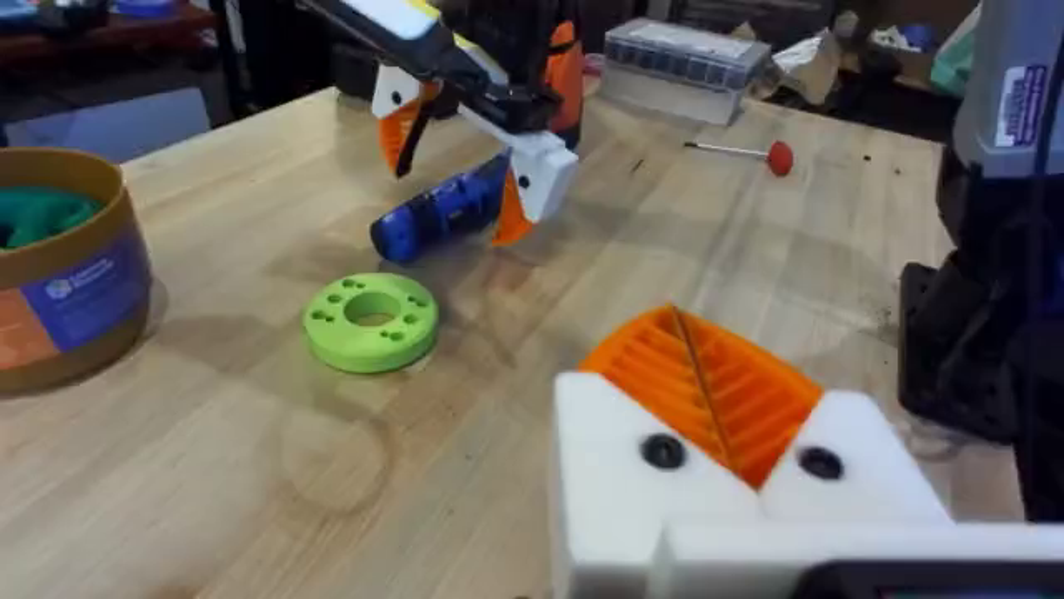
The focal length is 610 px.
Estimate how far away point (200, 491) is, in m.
0.315
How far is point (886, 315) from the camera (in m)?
0.494
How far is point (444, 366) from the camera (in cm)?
40.3
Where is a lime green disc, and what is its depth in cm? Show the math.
Location: (371, 316)
Endpoints: (303, 322), (436, 322)
Span in pixels = 436 - 303 = 133 px
Actual span ~ 8.6 cm
Depth = focal length * actual span / span in pixels = 610 * 8.6 / 133 = 39.4 cm
